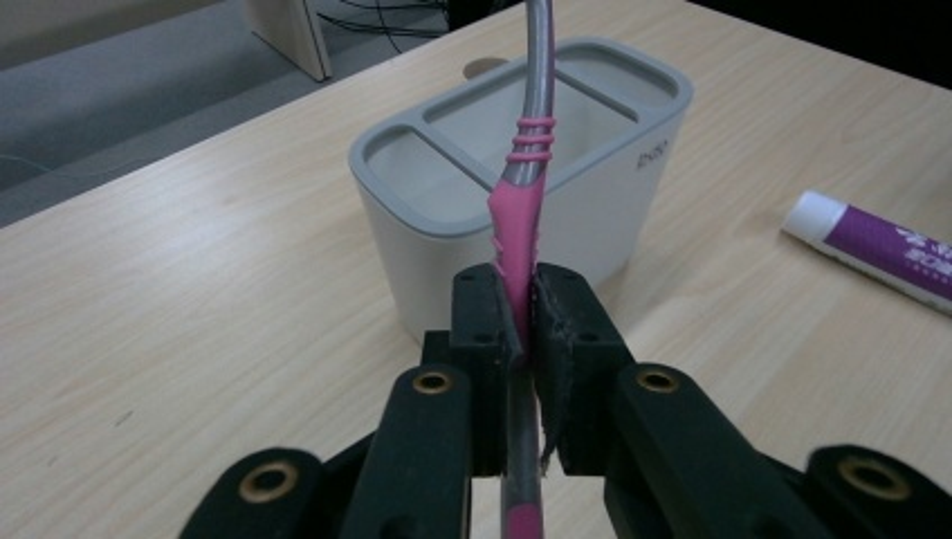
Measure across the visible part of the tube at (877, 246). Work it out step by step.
Physical size ≈ 3.0 cm
Opposite edges: (864, 273), (889, 223)
Apparent size = √((889 - 864)² + (273 - 223)²) = 56 px
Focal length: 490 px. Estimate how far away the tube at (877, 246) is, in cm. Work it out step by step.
Depth = focal length · physical size / apparent size = 490 · 3.0 / 56 = 26.2 cm
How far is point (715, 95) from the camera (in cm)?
41.7
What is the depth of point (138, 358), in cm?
26.8
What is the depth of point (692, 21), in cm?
50.7
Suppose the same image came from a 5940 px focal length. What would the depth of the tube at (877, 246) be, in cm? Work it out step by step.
Depth = focal length · physical size / apparent size = 5940 · 3.0 / 56 = 318.2 cm
